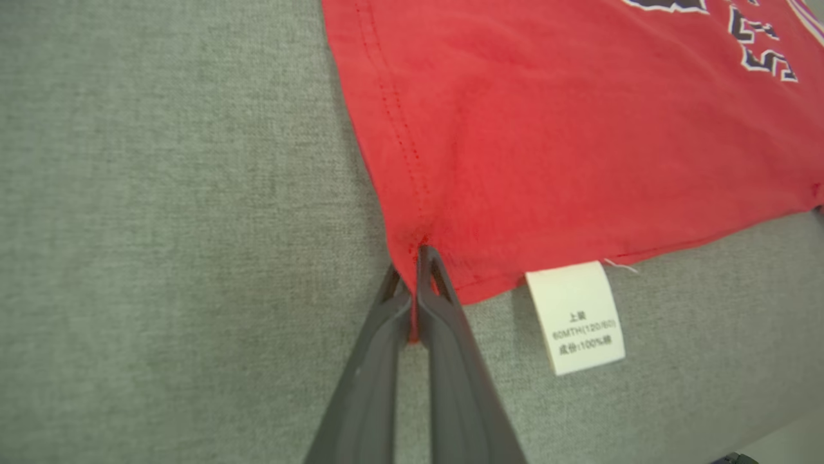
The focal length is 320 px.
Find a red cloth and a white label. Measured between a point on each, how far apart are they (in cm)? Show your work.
Red cloth: pixel (579, 137), depth ≈ 12.0 cm
White label: pixel (570, 290), depth ≈ 9.6 cm
Gap across the image ≈ 5.6 cm
Depth gap = 12.0 - 9.6 = 2.4 cm
Total distance = sqrt(gap across the image^2 + depth gap^2) = sqrt(5.6^2 + 2.4^2) = 6.1 cm
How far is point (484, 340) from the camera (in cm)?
9.8
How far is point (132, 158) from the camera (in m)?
0.083
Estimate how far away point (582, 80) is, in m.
0.126
